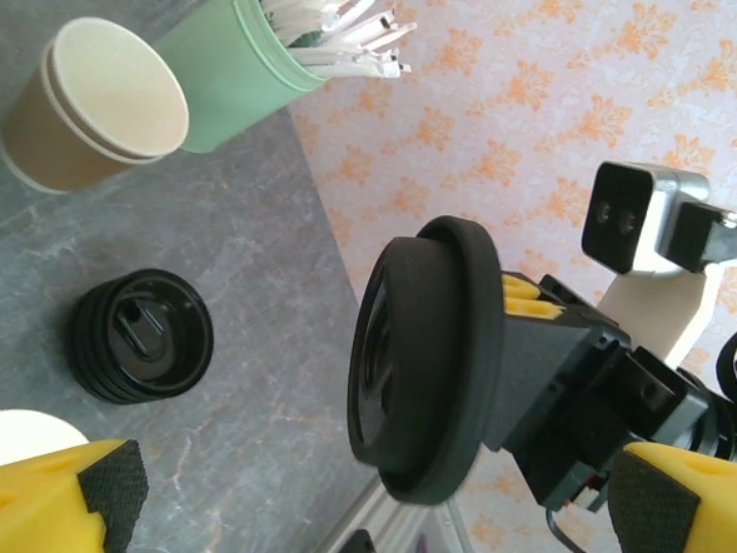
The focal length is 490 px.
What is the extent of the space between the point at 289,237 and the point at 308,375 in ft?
0.53

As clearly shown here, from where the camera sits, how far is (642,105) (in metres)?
0.53

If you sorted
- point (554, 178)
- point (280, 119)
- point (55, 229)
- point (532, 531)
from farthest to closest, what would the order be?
point (532, 531)
point (280, 119)
point (554, 178)
point (55, 229)

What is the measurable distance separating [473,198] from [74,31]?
18.11 inches

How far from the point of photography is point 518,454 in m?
0.19

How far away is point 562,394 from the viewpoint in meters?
0.19

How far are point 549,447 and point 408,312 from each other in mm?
102

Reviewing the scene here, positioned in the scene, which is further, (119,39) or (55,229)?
(55,229)

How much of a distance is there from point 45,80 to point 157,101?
0.06 m

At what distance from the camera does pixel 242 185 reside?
0.53 meters

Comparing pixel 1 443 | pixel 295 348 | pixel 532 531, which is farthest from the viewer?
pixel 532 531

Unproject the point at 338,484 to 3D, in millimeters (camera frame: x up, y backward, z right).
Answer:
(-226, -530, -32)

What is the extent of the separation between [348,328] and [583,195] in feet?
1.06

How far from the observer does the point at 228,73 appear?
39.9cm

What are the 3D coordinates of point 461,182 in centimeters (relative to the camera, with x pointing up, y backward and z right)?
(12.1, -63.1, 11.9)

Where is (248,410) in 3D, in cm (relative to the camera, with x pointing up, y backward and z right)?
(-12.4, -45.3, -11.1)

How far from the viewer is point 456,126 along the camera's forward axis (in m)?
0.62

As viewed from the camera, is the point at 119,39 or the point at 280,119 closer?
the point at 119,39

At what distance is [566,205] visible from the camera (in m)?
0.58

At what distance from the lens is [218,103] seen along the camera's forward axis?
422 millimetres

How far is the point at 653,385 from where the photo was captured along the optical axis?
17.1cm

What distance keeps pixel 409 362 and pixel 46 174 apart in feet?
1.05

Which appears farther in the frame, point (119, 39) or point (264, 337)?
point (264, 337)
